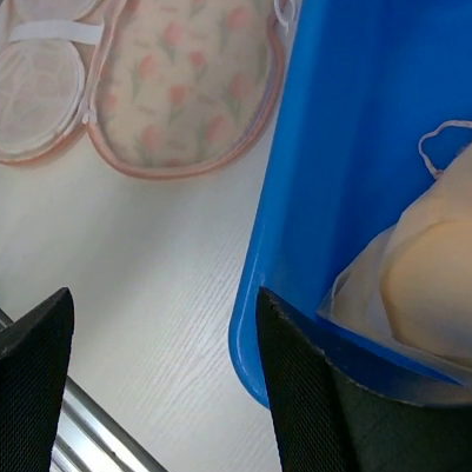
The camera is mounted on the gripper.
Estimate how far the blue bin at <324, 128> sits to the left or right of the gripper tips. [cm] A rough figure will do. 11 right
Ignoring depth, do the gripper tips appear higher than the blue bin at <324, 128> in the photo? no
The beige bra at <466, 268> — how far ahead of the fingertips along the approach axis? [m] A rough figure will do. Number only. 0.09
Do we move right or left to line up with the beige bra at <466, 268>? right
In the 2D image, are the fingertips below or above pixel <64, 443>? above
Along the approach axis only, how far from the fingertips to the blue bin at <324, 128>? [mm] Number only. 186
